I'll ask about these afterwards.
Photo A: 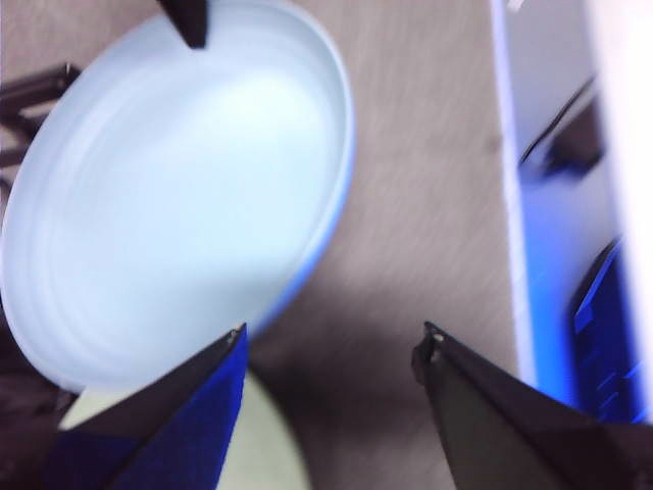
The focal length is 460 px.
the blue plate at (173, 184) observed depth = 26.7 cm.
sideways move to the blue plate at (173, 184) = 9.3 cm to the left.
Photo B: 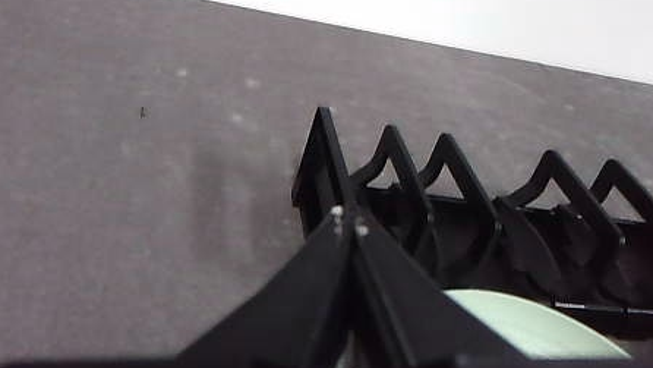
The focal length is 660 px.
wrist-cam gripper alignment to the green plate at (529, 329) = 11.0 cm to the right, then 20.4 cm down.
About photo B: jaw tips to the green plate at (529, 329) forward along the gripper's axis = 21.7 cm.
